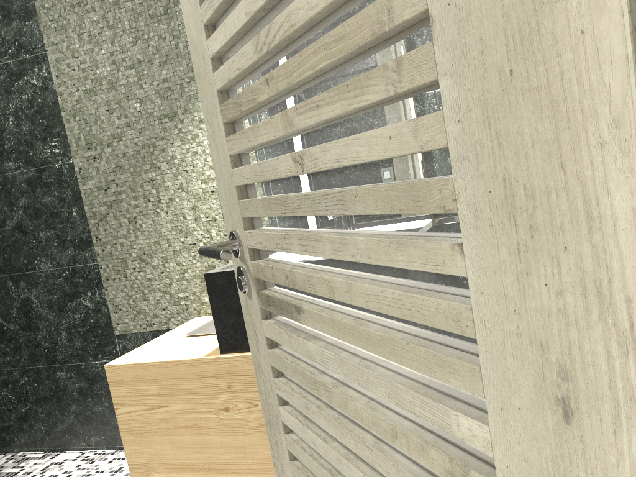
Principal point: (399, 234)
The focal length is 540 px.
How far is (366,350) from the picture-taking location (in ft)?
2.54

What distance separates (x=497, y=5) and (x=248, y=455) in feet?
6.84

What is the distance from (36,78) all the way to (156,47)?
739 millimetres

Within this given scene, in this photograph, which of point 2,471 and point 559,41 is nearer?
point 559,41

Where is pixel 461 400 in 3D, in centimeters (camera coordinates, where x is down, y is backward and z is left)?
(19, -63, -7)

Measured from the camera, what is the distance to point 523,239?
469 mm

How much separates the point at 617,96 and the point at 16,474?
373 cm

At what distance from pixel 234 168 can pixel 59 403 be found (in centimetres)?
280

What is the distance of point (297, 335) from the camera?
1015 mm

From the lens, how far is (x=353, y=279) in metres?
0.79

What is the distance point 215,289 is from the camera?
206 cm

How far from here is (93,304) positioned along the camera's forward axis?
2962mm

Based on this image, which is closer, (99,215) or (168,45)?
(168,45)

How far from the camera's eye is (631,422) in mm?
413

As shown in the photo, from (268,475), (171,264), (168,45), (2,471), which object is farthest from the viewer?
(2,471)

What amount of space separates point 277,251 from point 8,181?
108 inches

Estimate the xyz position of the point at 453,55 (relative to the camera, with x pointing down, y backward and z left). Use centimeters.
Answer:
(-16, -50, -5)

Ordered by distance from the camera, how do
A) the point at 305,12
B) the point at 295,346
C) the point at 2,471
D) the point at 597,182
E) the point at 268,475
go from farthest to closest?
the point at 2,471 > the point at 268,475 > the point at 295,346 > the point at 305,12 > the point at 597,182

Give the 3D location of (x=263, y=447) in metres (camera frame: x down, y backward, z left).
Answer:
(0.82, -2.09, 0.53)

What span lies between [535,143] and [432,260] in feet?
0.65

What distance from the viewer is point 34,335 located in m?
3.09

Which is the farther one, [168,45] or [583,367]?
[168,45]

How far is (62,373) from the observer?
10.1 ft
